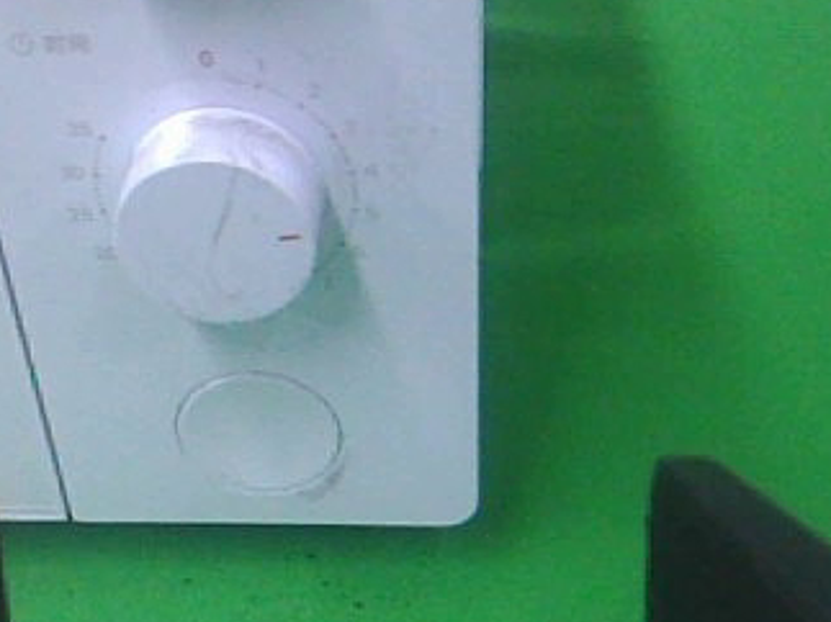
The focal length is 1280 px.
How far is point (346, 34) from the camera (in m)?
0.218
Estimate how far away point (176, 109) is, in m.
0.229
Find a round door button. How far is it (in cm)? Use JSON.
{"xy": [258, 433], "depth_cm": 27.4}
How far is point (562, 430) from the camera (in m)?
0.332
